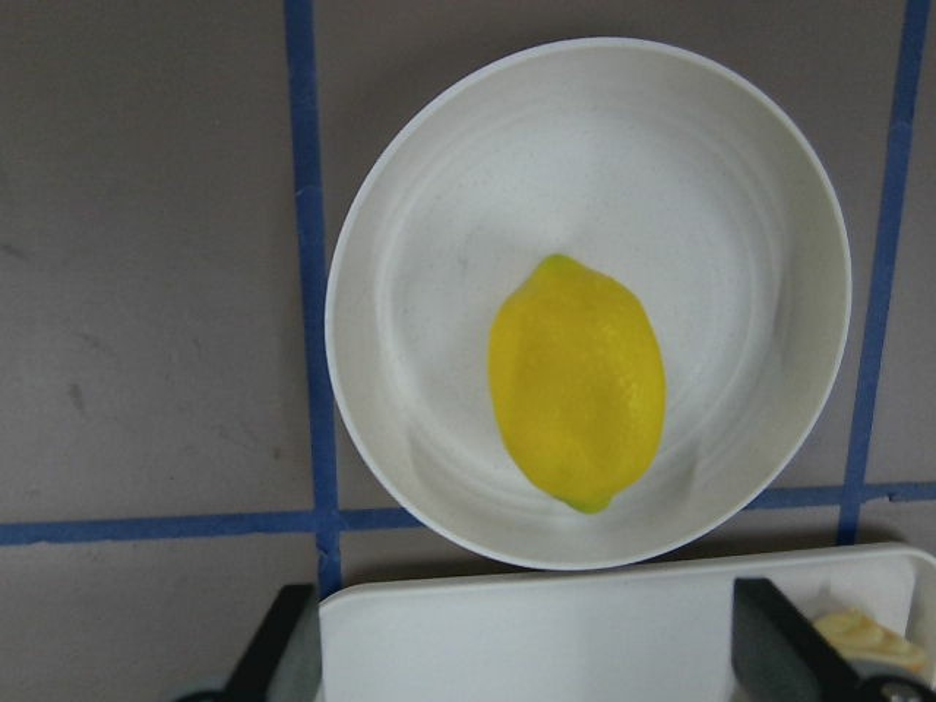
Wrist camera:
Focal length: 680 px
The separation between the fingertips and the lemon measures 8.6 cm.
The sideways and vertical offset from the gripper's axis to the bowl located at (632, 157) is 4.9 cm to the right and 12.0 cm up.
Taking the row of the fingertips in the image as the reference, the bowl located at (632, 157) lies above it.
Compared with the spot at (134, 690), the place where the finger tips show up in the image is higher.
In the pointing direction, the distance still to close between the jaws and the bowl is 11.2 cm.
